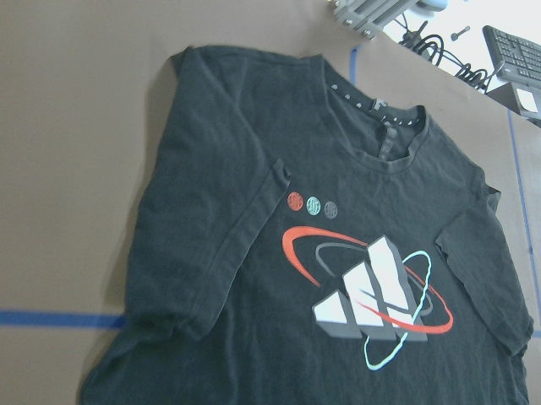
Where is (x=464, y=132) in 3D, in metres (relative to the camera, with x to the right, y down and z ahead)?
(0.295, -0.111, 0.599)

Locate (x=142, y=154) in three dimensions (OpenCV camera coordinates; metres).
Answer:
(-0.102, -0.040, 0.313)

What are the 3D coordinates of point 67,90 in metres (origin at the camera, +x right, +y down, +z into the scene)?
(-0.152, -0.085, 0.292)

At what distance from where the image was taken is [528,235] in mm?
628

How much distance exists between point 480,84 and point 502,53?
29.8 cm

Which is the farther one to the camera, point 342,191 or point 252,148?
point 342,191

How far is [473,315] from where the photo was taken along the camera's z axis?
0.493m

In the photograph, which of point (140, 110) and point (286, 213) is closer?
point (140, 110)

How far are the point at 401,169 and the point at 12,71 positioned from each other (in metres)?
0.406

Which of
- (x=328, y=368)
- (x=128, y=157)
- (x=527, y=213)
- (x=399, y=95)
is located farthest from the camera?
(x=527, y=213)

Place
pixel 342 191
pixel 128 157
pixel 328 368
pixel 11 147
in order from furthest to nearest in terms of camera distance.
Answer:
pixel 342 191 → pixel 328 368 → pixel 128 157 → pixel 11 147

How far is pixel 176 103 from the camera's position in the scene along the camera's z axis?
324 millimetres

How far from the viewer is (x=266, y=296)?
0.339 metres

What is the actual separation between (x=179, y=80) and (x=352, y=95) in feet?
0.730

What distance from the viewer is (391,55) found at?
0.540m

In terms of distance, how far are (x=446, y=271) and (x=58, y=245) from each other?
429 millimetres

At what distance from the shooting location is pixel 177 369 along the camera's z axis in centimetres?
28.4

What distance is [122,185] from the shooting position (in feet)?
0.977

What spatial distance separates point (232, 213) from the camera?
33.4 cm

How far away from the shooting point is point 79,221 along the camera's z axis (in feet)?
0.901

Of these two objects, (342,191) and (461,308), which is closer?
(342,191)

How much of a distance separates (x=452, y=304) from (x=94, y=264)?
0.408 m

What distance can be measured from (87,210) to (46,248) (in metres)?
0.036
